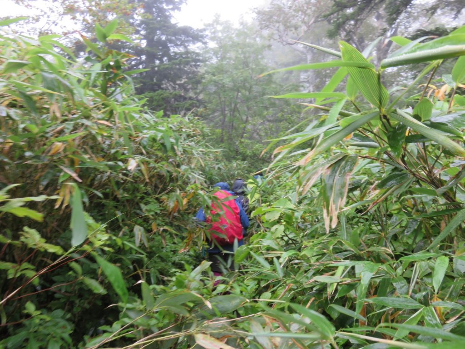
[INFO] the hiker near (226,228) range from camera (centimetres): 374
